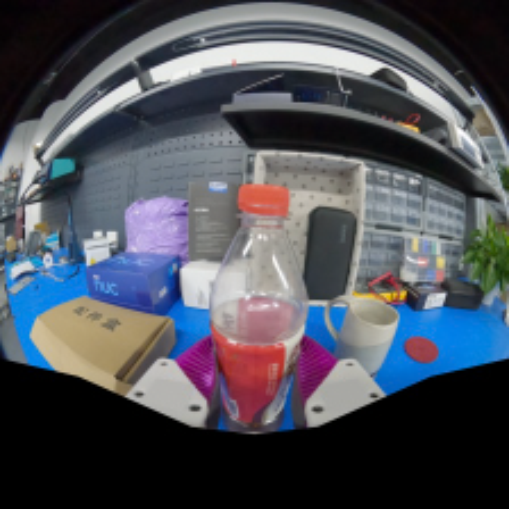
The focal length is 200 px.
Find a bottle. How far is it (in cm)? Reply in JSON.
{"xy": [257, 298], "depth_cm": 9.4}
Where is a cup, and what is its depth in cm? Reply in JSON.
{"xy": [369, 326], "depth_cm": 19.0}
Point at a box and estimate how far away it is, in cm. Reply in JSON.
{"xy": [110, 346], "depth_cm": 17.0}
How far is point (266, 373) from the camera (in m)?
0.10
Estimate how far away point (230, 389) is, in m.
0.11
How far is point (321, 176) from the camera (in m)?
0.45
